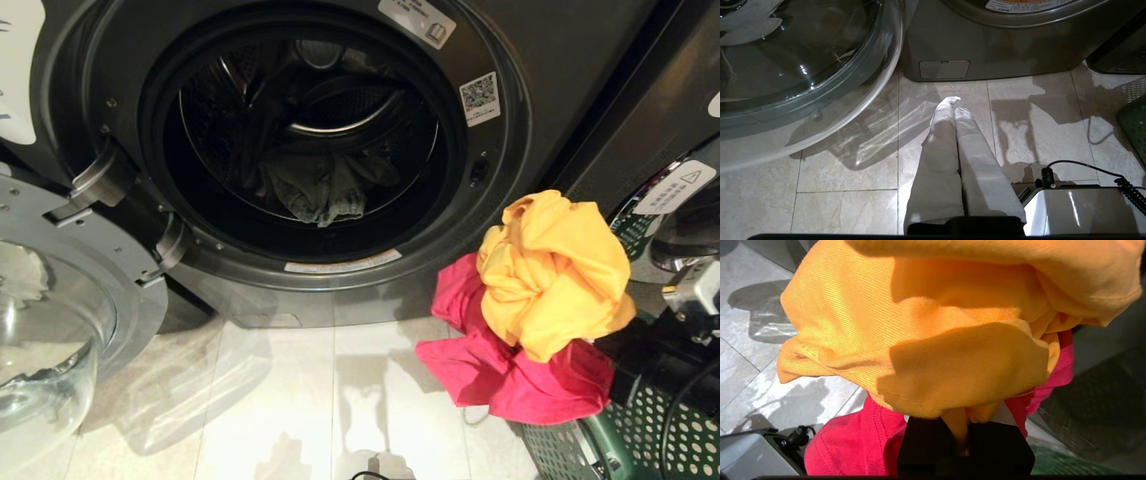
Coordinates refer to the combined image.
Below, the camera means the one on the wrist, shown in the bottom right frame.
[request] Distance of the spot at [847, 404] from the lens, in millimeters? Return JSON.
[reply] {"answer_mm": 695}
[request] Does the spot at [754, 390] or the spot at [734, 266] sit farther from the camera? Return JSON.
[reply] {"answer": "spot at [734, 266]"}
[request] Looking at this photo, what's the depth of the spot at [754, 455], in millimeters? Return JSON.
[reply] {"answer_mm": 415}
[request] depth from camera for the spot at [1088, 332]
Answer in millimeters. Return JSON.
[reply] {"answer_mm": 262}
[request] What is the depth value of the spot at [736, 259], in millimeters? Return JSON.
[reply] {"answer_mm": 949}
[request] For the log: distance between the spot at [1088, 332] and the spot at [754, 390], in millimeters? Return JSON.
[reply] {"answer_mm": 944}
